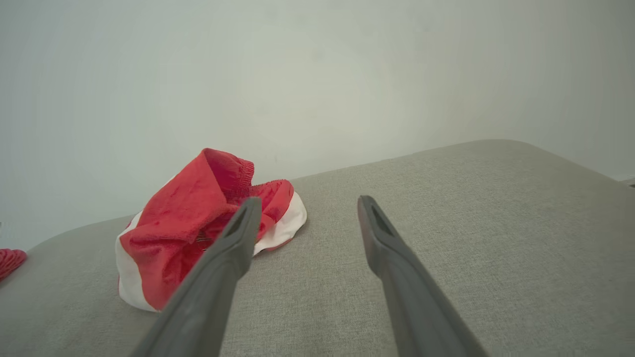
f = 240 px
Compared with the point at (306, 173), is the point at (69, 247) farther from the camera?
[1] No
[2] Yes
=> 1
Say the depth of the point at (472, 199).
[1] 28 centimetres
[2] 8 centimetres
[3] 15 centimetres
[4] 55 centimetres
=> 1
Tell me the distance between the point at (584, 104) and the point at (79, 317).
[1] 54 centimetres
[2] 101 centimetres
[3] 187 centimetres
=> 2
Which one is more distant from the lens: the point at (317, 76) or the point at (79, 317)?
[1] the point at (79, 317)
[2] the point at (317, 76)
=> 2
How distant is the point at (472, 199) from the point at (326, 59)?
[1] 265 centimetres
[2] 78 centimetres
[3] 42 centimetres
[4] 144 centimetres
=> 3
